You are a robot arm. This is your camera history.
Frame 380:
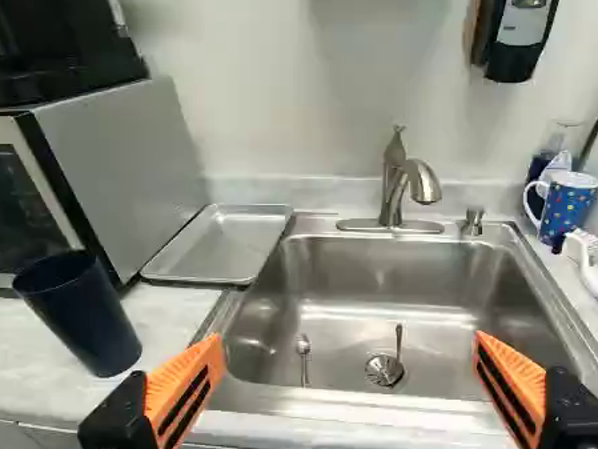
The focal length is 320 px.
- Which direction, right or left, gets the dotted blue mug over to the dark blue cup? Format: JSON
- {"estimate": "left"}
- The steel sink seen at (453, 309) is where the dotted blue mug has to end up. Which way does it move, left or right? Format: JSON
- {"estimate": "left"}
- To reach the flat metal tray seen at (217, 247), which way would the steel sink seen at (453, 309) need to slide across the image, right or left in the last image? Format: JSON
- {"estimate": "left"}
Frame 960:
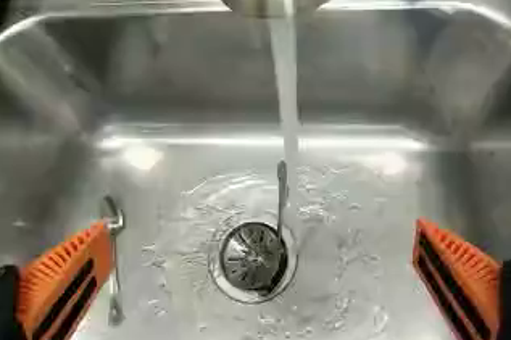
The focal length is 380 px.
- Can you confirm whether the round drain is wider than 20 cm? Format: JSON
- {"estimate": false}
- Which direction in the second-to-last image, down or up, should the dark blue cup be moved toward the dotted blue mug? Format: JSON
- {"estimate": "up"}
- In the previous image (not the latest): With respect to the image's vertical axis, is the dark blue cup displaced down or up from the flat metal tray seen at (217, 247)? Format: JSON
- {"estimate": "down"}
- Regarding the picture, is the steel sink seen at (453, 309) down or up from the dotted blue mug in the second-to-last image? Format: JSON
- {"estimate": "down"}
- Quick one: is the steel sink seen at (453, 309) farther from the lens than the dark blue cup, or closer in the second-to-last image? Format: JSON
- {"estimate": "farther"}
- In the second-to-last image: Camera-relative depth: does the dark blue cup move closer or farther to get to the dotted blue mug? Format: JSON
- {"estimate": "farther"}
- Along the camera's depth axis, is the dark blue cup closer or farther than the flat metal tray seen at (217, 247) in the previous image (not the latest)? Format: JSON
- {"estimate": "closer"}
